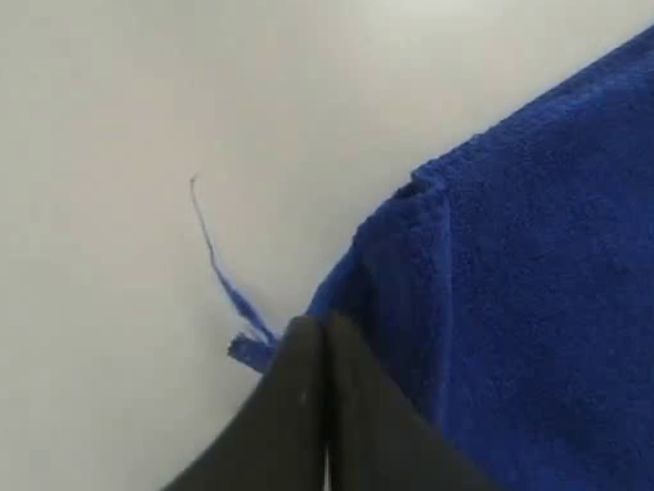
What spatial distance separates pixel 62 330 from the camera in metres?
0.150

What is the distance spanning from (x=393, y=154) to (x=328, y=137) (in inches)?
0.75

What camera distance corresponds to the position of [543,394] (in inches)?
6.20

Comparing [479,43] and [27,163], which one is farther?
[479,43]

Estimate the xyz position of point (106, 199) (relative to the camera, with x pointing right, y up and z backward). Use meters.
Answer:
(-0.056, 0.012, -0.160)

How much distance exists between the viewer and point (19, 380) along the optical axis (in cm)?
14.5

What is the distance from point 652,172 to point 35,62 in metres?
0.171

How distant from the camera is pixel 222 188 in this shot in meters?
0.166

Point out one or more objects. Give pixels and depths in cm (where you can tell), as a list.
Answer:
- loose blue thread (240, 300)
- towel (576, 288): 16.5 cm

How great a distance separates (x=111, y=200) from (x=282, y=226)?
0.044 m

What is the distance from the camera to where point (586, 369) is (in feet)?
0.527

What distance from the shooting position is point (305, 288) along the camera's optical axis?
16.3cm

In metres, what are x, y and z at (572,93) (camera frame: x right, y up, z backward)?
(0.071, 0.044, -0.182)

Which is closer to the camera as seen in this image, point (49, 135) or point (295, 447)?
point (295, 447)

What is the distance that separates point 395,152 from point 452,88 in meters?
0.029

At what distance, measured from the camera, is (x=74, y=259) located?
0.506 ft

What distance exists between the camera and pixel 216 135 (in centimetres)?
17.0
